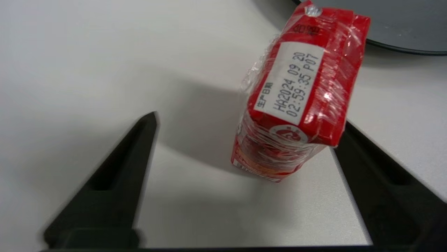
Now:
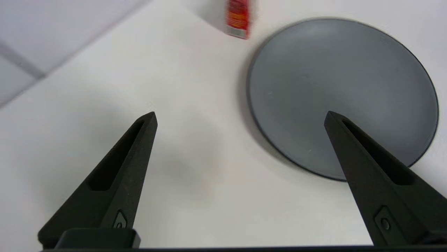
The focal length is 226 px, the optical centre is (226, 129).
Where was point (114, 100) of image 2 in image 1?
[37, 65]
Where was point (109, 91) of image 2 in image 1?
[21, 53]
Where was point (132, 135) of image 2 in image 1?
on the gripper
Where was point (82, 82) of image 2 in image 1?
out of view
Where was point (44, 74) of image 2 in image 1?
out of view
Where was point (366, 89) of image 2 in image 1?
out of view
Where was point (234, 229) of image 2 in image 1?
[330, 210]
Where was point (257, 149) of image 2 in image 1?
hidden
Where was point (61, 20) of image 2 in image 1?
out of view
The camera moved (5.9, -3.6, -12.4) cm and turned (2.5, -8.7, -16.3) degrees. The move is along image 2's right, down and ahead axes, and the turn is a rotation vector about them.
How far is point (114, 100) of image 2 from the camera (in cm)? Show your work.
Same point in image 1: (37, 65)
Lens distortion: small
Corrected for the turn = (37, 65) rotated by (-2.5, 8.7, 16.3) degrees = (111, 41)
Parallax in y = 41 - 100 = -59 px
Pixels from centre = 41 - 129 = -88 px
Depth = (focal length * move down - pixels from centre * move ahead) / parallax = (226 * (-3.6) - (-88) * (-12.4)) / (-59) = (-813.6 - 1091.2) / (-59) = -1904.8 / (-59) = 32.3 cm
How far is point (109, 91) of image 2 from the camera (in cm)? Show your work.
Same point in image 1: (21, 53)
Lens distortion: small
Corrected for the turn = (21, 53) rotated by (-2.5, 8.7, 16.3) degrees = (102, 28)
Parallax in y = 28 - 91 = -63 px
Pixels from centre = 28 - 129 = -101 px
Depth = (focal length * move down - pixels from centre * move ahead) / parallax = (226 * (-3.6) - (-101) * (-12.4)) / (-63) = (-813.6 - 1252.4) / (-63) = -2066 / (-63) = 32.8 cm
